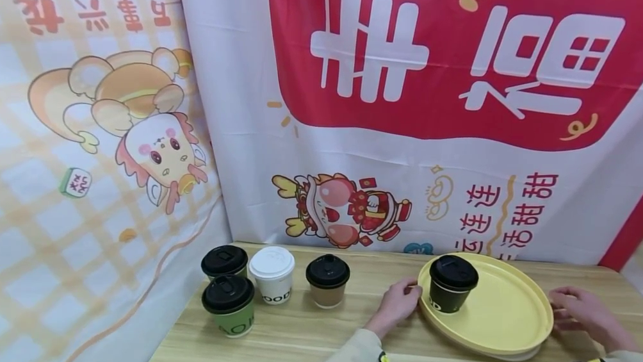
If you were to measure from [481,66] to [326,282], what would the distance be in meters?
0.533

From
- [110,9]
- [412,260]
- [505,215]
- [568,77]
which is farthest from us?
[412,260]

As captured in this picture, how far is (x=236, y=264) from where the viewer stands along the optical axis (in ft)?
2.046

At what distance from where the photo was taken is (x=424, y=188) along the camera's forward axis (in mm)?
696

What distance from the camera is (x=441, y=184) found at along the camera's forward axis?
0.690 metres

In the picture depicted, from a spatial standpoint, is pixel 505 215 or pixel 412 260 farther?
pixel 412 260

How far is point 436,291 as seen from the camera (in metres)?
0.590

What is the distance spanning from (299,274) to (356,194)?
25.4 cm

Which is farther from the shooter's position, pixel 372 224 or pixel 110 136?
pixel 372 224

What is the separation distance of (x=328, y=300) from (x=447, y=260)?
0.268m

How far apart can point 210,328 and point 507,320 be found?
0.592 meters

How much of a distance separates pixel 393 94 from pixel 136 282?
58.1 centimetres

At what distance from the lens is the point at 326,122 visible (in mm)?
644

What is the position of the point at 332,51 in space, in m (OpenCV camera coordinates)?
(0.023, -0.267, 0.596)

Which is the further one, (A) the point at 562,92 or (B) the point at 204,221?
(B) the point at 204,221

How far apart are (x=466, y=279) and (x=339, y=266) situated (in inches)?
9.50

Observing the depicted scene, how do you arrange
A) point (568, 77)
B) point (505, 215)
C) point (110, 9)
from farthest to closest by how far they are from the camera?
1. point (505, 215)
2. point (568, 77)
3. point (110, 9)

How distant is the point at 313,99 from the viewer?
63.5 centimetres

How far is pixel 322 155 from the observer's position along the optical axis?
0.700 meters

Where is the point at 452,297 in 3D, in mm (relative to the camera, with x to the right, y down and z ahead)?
(255, 253, 568)

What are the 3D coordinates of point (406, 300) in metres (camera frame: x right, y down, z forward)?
(0.161, 0.251, 0.558)

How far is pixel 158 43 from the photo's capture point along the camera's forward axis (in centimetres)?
55.8

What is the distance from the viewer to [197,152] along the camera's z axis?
2.267 feet
